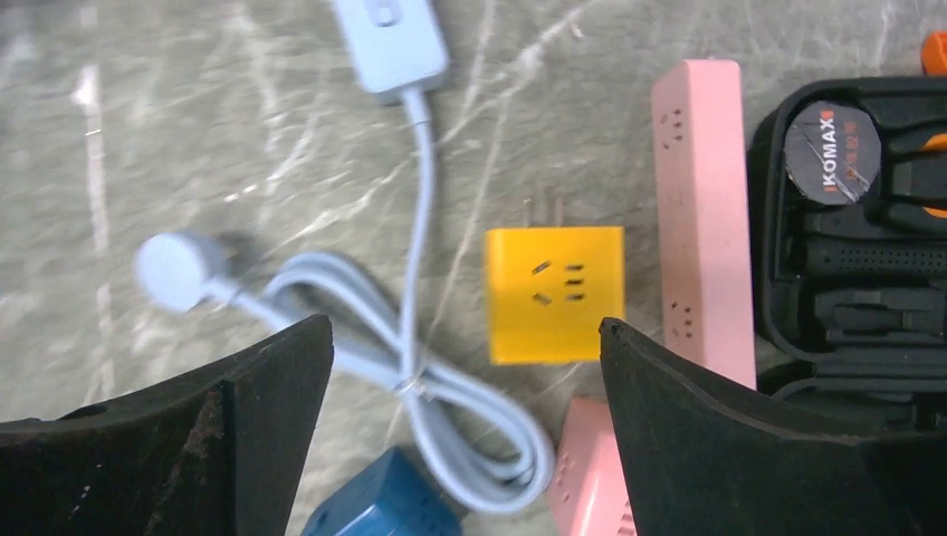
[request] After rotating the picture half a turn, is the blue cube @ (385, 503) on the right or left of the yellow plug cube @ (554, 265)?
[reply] right
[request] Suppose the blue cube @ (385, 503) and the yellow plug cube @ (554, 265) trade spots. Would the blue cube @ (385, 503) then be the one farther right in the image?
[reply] yes
